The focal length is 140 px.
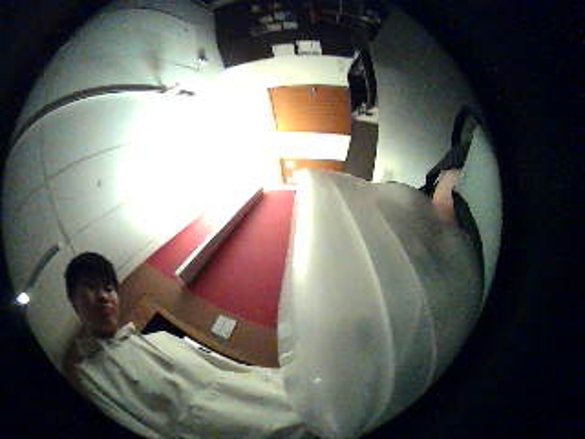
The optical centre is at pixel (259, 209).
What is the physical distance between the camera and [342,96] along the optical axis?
2.040 metres
